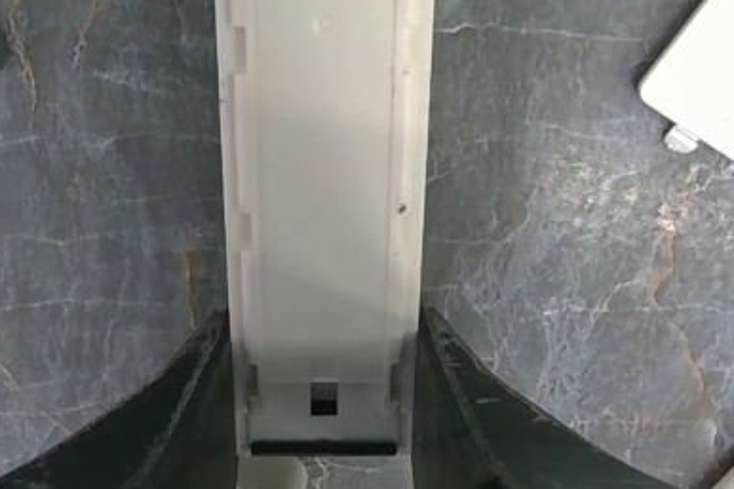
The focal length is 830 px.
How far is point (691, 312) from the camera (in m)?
0.144
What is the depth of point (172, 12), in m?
0.134
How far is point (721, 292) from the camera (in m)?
0.142
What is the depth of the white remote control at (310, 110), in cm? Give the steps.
True size ≈ 2.8 cm
Edge pixels: (221, 110), (428, 110)
Size in pixels = 428 − 221 = 207 px
Distance from the camera = focal length × true size / size in pixels = 830 × 2.8 / 207 = 11.2 cm
